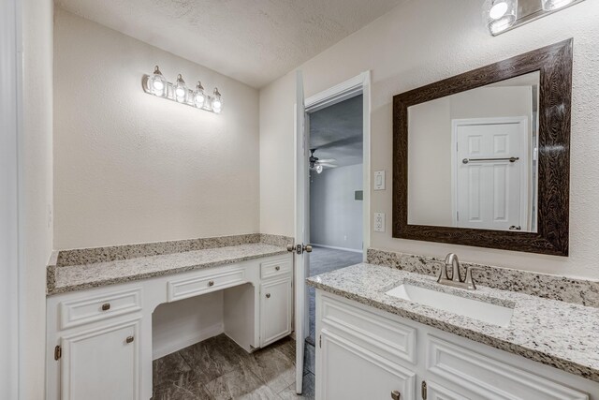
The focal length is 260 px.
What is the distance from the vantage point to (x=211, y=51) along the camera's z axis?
6.53ft

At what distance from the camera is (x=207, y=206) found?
2.24 m

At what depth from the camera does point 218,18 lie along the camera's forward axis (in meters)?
1.63

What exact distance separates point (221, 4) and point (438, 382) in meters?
2.12

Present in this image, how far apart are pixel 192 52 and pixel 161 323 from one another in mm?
2131

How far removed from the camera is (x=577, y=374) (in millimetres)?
641

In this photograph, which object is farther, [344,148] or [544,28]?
[344,148]

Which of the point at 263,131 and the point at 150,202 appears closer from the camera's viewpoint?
the point at 150,202

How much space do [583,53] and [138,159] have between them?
96.7 inches

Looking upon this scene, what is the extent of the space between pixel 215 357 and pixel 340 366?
1259 millimetres

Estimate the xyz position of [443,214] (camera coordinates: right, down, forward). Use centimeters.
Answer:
(77, 8, 138)

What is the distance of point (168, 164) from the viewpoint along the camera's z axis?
6.64ft

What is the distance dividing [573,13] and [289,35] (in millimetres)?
1458

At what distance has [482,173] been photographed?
126 centimetres

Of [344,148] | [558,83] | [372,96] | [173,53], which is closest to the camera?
[558,83]

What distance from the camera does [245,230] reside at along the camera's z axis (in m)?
2.51

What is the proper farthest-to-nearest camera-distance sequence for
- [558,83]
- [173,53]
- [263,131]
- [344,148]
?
[344,148]
[263,131]
[173,53]
[558,83]

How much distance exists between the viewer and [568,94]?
1026mm

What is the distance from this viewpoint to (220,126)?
231 cm

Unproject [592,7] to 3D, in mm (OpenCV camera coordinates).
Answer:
(1134, -741, 997)

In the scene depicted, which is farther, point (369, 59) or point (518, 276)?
point (369, 59)

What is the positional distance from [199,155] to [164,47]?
0.83 m

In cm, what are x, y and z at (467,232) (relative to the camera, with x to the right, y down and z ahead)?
(84, 16, 129)
